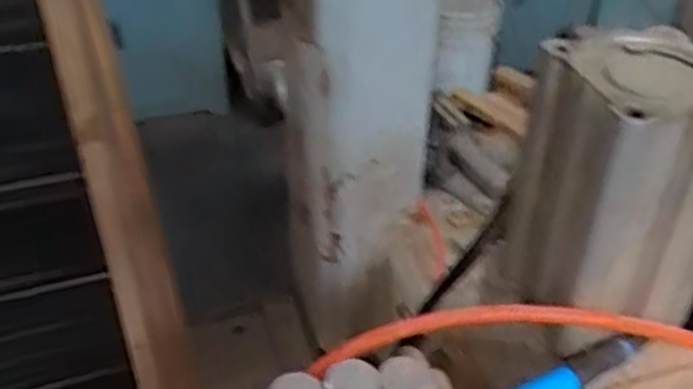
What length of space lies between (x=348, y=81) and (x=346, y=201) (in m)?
0.201

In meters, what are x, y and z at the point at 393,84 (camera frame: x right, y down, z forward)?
(0.052, -0.123, 0.805)

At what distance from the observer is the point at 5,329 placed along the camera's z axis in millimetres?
622

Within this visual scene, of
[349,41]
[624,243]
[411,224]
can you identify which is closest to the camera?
[624,243]

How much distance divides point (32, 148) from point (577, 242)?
386mm

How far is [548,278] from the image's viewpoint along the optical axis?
0.308 meters

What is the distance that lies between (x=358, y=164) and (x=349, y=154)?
0.80 inches

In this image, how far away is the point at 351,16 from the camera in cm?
69.9

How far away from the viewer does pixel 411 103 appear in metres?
0.829

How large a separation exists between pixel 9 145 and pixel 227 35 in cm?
242.3

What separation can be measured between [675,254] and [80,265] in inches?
18.78

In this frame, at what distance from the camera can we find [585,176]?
271 mm

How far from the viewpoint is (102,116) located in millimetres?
511

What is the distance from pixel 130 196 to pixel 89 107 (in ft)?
0.698

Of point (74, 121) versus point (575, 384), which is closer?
point (575, 384)

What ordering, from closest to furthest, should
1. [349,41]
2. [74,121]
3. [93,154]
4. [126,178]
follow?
[74,121] → [93,154] → [126,178] → [349,41]

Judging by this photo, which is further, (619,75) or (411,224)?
(411,224)

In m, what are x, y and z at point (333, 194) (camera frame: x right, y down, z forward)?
(-0.016, 0.001, 0.921)

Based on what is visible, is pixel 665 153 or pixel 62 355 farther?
pixel 62 355

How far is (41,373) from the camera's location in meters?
0.668

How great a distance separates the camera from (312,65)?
2.539ft

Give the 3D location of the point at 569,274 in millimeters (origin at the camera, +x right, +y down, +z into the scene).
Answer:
(91, 33, 290)

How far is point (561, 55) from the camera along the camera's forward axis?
0.273 m
